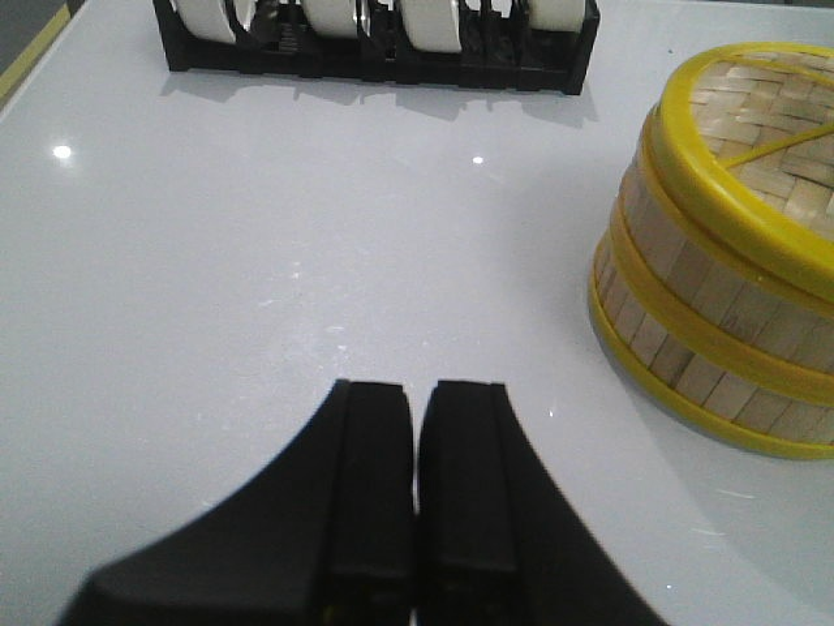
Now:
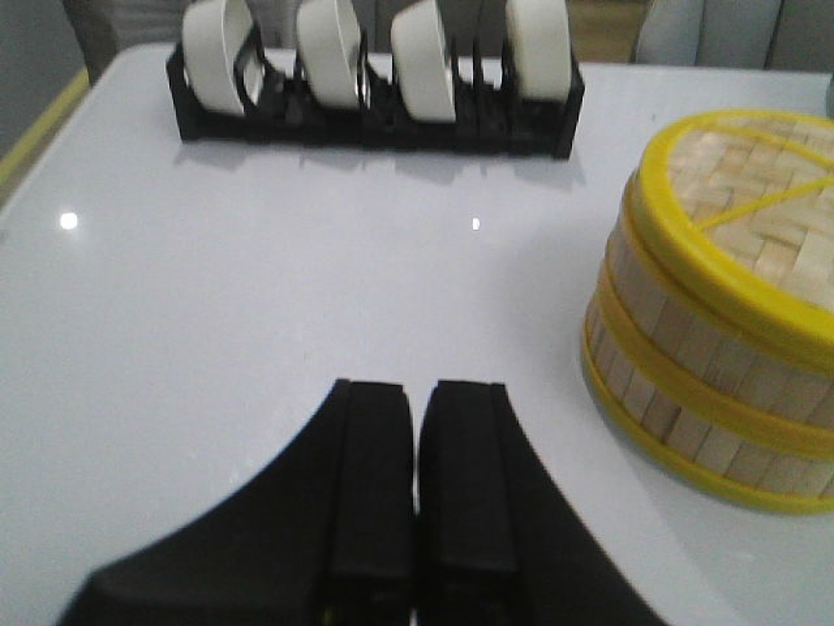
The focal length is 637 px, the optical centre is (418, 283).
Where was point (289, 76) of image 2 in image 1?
[284, 2]
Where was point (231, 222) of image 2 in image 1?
[224, 157]
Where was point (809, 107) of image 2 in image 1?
[829, 42]
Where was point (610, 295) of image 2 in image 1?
[623, 236]
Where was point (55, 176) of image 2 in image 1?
[37, 106]
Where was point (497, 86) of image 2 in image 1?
[505, 14]
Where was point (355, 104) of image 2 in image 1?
[353, 33]
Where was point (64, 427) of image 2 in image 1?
[55, 368]
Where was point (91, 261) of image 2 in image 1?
[78, 196]
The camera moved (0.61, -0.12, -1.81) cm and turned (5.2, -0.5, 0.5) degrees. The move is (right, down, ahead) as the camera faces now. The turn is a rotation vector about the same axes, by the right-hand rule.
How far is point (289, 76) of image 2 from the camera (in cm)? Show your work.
Same point in image 1: (284, 2)
Lens distortion: small
Without the rotation = (284, 2) rotated by (-5.2, 0.5, -0.5) degrees = (292, 70)
Shift in y = 70 - 76 = -6 px, too small to triangulate
Estimated depth ≈ 74.2 cm
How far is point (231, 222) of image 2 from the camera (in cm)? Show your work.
Same point in image 1: (224, 157)
Lens distortion: small
Without the rotation = (224, 157) rotated by (-5.2, 0.5, -0.5) degrees = (232, 218)
Shift in y = 218 - 222 = -4 px, too small to triangulate
Estimated depth ≈ 56.7 cm
